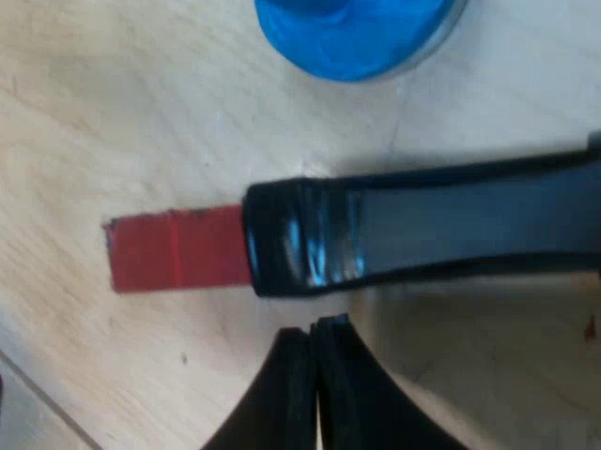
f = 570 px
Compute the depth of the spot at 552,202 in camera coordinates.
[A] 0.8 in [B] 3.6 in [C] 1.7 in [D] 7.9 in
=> [B] 3.6 in
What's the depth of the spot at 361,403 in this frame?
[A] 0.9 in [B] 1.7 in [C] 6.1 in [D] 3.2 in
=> [D] 3.2 in
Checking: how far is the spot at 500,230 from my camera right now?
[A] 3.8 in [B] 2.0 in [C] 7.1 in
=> [A] 3.8 in
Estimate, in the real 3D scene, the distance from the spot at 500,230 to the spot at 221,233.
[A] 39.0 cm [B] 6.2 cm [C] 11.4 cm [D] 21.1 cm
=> [B] 6.2 cm
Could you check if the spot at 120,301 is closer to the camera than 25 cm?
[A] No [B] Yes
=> [B] Yes
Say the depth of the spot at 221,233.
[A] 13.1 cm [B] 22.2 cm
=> [A] 13.1 cm
